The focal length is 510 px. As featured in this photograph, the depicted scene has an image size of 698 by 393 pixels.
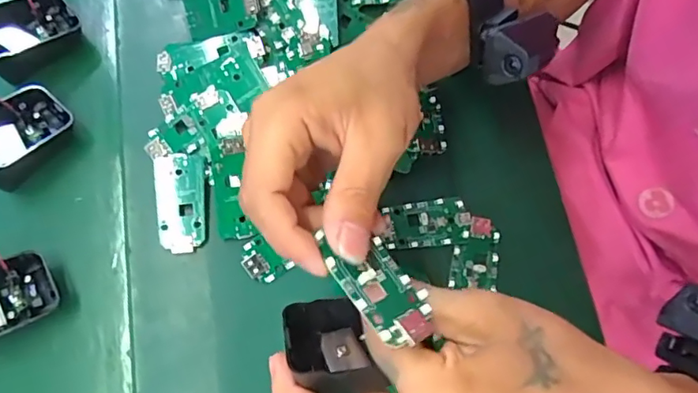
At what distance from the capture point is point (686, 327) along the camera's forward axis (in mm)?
261

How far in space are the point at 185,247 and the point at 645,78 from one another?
0.323 m

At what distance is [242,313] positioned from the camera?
0.319m

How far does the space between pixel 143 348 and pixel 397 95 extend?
218 mm

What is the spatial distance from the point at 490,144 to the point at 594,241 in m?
0.129

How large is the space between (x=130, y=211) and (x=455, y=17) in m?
0.240

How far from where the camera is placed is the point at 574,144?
422 millimetres

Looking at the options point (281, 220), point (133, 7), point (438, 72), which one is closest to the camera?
point (281, 220)

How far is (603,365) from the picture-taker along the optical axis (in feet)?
0.700

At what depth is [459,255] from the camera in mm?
340

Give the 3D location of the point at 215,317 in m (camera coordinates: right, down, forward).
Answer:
(-0.083, 0.075, 0.317)

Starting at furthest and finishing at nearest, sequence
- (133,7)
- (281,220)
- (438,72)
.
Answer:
(133,7), (438,72), (281,220)

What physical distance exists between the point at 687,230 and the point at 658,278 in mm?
44

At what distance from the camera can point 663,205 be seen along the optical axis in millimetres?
376

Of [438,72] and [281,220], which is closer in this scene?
[281,220]

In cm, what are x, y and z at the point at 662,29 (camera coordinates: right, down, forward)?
(18.3, -9.7, 29.6)

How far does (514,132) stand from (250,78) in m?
0.187

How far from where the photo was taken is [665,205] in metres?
0.376

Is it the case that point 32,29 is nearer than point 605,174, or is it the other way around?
point 32,29

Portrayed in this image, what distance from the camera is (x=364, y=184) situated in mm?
222

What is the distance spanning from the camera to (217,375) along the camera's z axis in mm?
307

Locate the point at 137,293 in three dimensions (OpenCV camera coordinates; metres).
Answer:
(-0.132, 0.061, 0.318)

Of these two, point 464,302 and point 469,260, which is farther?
point 469,260
